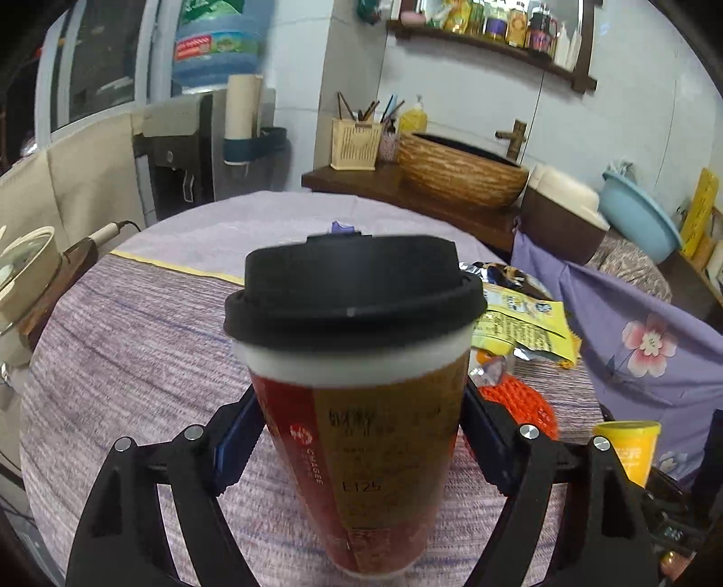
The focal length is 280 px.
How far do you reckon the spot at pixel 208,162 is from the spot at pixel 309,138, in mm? 296 mm
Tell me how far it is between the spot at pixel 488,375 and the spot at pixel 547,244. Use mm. 491 mm
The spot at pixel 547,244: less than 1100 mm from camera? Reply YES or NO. YES
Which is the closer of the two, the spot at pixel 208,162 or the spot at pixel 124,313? the spot at pixel 124,313
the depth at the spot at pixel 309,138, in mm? 688 mm
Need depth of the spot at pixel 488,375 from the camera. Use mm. 215 mm
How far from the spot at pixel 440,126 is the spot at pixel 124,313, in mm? 1077 mm
